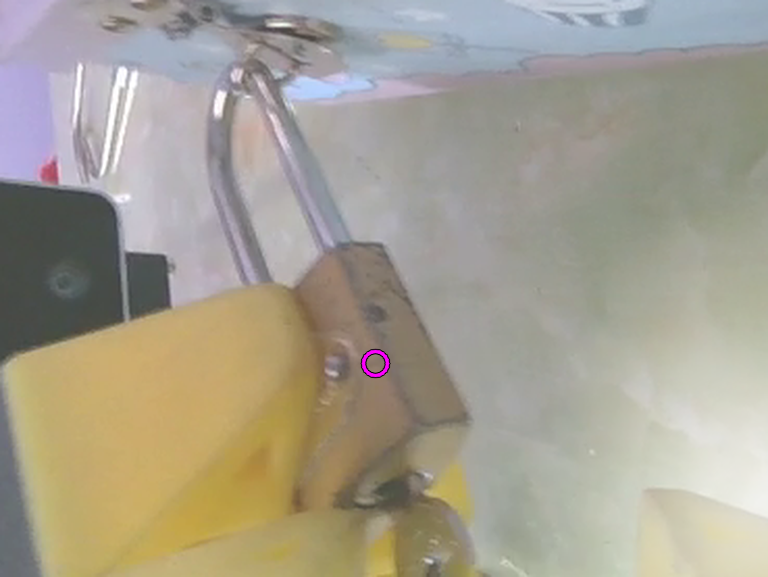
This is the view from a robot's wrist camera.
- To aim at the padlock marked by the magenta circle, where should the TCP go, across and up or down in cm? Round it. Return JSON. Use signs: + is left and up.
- {"left_cm": 1, "up_cm": 2}
